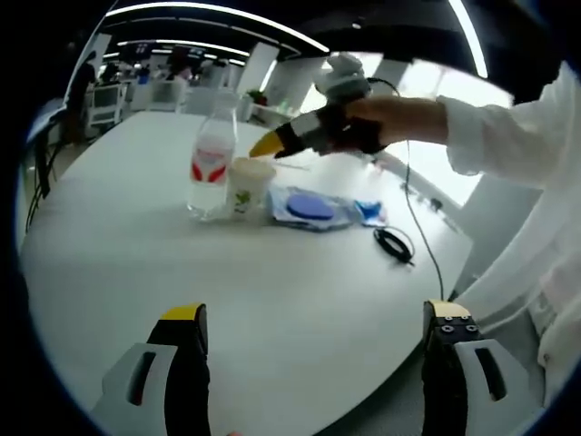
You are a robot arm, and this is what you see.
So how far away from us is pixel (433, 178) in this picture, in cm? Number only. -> 205.0
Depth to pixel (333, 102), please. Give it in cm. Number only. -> 20.9
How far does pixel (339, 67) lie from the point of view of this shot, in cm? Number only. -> 19.0
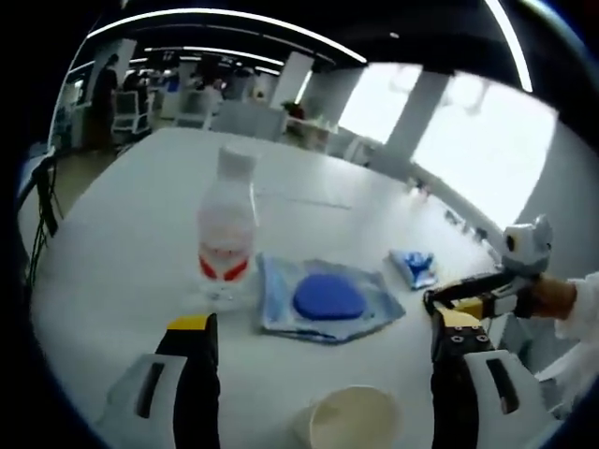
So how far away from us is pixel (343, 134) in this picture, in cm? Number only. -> 290.1
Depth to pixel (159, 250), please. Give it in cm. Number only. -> 21.8
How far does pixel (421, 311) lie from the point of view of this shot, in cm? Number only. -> 32.8
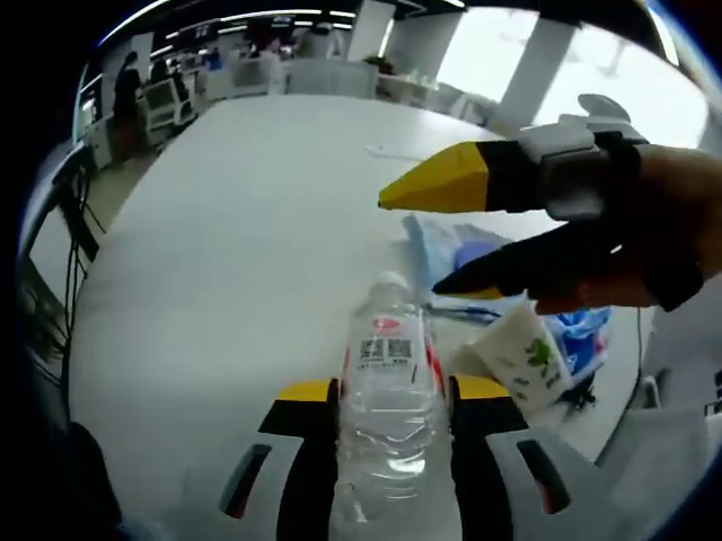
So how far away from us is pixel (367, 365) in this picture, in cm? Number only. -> 10.2
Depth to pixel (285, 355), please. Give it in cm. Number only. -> 16.0
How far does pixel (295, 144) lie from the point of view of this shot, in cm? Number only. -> 36.9
